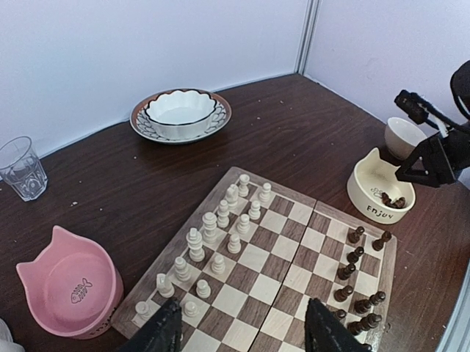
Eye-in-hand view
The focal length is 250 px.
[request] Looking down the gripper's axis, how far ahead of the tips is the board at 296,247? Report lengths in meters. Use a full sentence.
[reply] Measured along the approach axis, the fingertips are short of the board at 296,247 by 0.18 meters.
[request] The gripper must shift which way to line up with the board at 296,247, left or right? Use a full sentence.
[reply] The board at 296,247 is positioned to the gripper's right.
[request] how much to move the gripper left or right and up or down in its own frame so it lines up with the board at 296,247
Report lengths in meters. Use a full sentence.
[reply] The sideways and vertical offset from the gripper's axis to the board at 296,247 is 0.07 meters to the right and 0.11 meters down.
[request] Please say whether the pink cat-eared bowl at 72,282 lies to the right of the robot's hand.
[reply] nope
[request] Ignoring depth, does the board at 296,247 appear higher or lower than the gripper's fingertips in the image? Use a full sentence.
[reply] In the image, the board at 296,247 appears higher than the gripper's fingertips.
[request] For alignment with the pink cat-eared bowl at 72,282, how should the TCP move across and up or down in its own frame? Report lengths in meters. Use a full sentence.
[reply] Aligning the claw with the pink cat-eared bowl at 72,282 in the end effector's frame takes 0.22 meters to the left and 0.13 meters down.
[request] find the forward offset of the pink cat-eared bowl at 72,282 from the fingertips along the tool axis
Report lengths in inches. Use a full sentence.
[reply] In the gripper's forward direction, the gap from the tips to the pink cat-eared bowl at 72,282 measures 4 inches.
